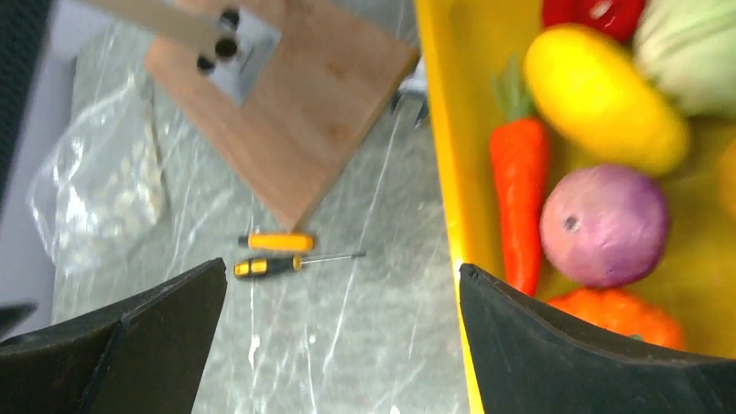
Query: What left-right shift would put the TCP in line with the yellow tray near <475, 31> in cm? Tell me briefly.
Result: Something like 11.0 cm right.
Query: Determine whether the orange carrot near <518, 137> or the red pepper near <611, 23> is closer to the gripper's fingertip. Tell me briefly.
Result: The answer is the orange carrot.
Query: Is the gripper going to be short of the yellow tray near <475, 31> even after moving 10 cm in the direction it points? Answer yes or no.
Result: Yes.
